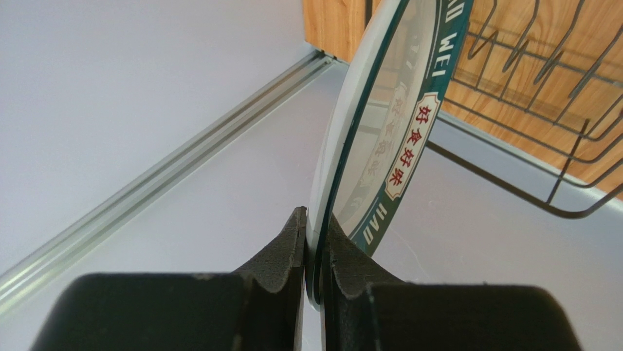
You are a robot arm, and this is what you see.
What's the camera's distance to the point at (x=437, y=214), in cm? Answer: 43.8 centimetres
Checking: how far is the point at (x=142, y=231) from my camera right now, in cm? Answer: 45.3 centimetres
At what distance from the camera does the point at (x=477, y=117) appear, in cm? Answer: 42.4 centimetres
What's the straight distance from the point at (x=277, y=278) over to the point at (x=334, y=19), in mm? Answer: 493 millimetres
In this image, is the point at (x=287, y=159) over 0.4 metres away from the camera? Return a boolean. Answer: True
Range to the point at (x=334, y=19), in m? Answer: 0.485 metres
